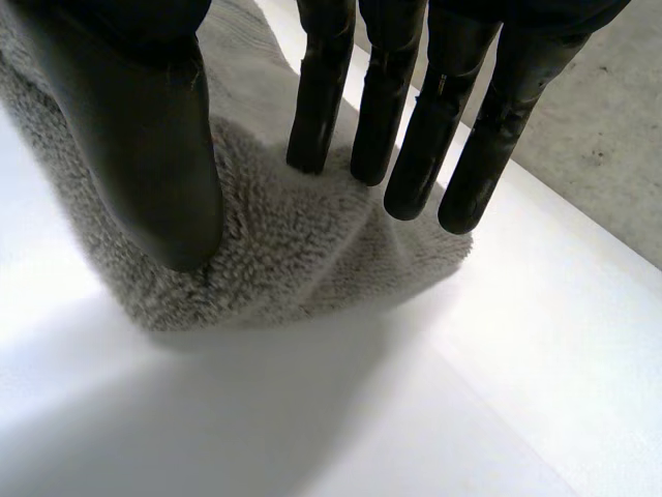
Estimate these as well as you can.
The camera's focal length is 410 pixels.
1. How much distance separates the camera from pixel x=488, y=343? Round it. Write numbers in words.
thirty-one centimetres
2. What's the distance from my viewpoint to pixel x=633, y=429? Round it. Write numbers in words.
thirty centimetres
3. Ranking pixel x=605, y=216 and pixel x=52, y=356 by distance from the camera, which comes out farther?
pixel x=605, y=216
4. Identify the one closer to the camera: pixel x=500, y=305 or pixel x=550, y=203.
pixel x=500, y=305
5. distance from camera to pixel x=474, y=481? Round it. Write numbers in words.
twenty-three centimetres
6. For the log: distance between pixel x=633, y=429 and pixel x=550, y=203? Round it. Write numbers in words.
thirty-four centimetres
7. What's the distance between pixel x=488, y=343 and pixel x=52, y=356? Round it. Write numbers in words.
twenty-eight centimetres
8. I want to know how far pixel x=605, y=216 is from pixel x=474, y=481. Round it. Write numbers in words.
fifty-three centimetres
